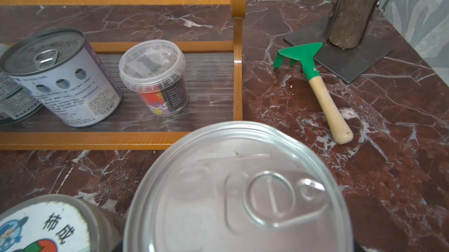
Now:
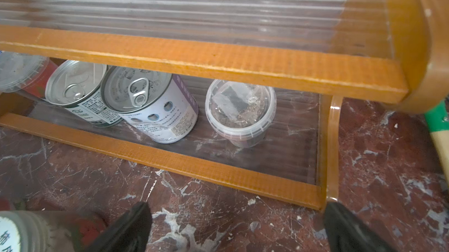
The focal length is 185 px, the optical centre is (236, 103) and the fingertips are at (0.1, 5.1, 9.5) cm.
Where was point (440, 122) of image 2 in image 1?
[311, 72]
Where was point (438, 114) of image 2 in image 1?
[309, 67]
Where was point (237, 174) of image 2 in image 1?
[159, 136]
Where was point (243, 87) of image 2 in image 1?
[156, 53]
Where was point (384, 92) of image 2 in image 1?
out of view
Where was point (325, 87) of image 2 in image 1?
out of view
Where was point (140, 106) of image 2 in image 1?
[46, 67]
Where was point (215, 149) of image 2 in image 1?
[141, 128]
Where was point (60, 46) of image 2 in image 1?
out of view
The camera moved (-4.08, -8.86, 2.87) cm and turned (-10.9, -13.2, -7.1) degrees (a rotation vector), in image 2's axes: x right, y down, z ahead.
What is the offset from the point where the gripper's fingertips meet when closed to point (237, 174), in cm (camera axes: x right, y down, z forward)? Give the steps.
Same point in image 1: (159, 136)
Lens distortion: small
Without the rotation = (159, 136) rotated by (10.9, 13.2, 7.1) degrees = (205, 93)
Parallax in y = 93 - 174 = -81 px
Pixels from centre = 93 - 103 = -10 px
Depth = (focal length · move down - pixels from centre · move ahead) / parallax = (185 · (-8.86) - (-10) · 2.87) / (-81) = (-1639.1 - (-28.7)) / (-81) = -1610.4 / (-81) = 19.9 cm
Right of the camera ≈ 0.1 cm
Down from the camera ≈ 7.1 cm
Offset = (right, down, depth) - fingertips = (0.1, 7.1, 19.9) - (0.1, 5.1, 9.5) = (0.0, 2.0, 10.4) cm
Would closing now pinch that exact spot? no
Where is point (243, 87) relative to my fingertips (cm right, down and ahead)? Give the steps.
Same point in image 1: (156, 53)
Lens distortion: small
Without the rotation = (156, 53) rotated by (10.9, 13.2, 7.1) degrees = (208, 10)
Parallax in y = 10 - 87 = -77 px
Pixels from centre = 10 - 103 = -93 px
Depth = (focal length · move down - pixels from centre · move ahead) / parallax = (185 · (-8.86) - (-93) · 2.87) / (-77) = (-1639.1 - (-266.91)) / (-77) = -1372.19 / (-77) = 17.8 cm
Right of the camera = (x - centre x) · depth / focal length = (243 - 236) · 17.8 / 185 = 0.7 cm
Down from the camera = (y - centre y) · depth / focal length = (87 - 103) · 17.8 / 185 = -1.5 cm
Offset = (right, down, depth) - fingertips = (0.7, -1.5, 17.8) - (0.1, 5.1, 9.5) = (0.6, -6.6, 8.3) cm
Would closing now pinch that exact spot? no
